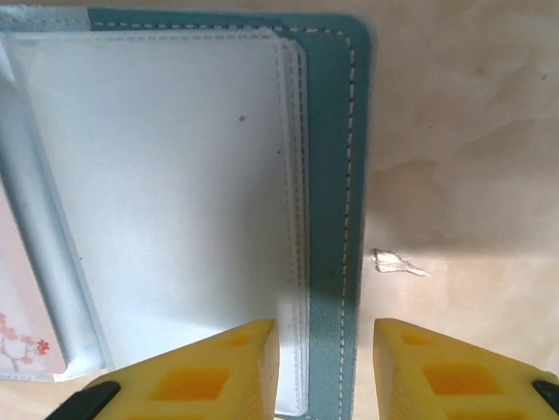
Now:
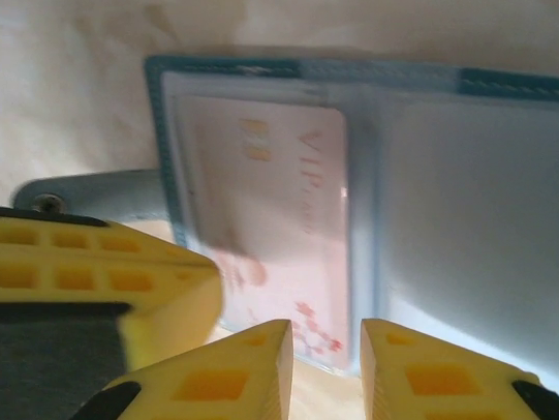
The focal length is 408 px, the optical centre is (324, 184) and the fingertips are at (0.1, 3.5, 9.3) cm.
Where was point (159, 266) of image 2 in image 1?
out of view
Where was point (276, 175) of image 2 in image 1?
out of view
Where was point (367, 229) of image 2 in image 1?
[39, 193]
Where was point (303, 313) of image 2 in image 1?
out of view
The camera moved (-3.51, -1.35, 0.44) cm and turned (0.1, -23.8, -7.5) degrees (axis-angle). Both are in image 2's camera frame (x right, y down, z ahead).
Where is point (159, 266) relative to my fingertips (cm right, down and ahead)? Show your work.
Match in image 1: out of view, so can't triangulate
Depth ≈ 10.6 cm
Right of the camera = (x - centre x) * depth / focal length = (159 - 324) * 10.6 / 408 = -4.3 cm
Down from the camera = (y - centre y) * depth / focal length = (266 - 184) * 10.6 / 408 = 2.1 cm
Offset = (right, down, depth) - fingertips = (-4.3, 2.1, 10.6) - (0.1, 3.5, 9.3) = (-4.4, -1.4, 1.3) cm
Would closing now pinch that exact spot? no
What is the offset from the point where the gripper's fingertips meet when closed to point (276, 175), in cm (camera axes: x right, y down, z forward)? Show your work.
Match in image 1: out of view, so can't triangulate
Depth ≈ 11.5 cm
Right of the camera = (x - centre x) * depth / focal length = (276 - 324) * 11.5 / 408 = -1.4 cm
Down from the camera = (y - centre y) * depth / focal length = (175 - 184) * 11.5 / 408 = -0.3 cm
Offset = (right, down, depth) - fingertips = (-1.4, -0.3, 11.5) - (0.1, 3.5, 9.3) = (-1.5, -3.8, 2.2) cm
Would closing now pinch that exact spot? no
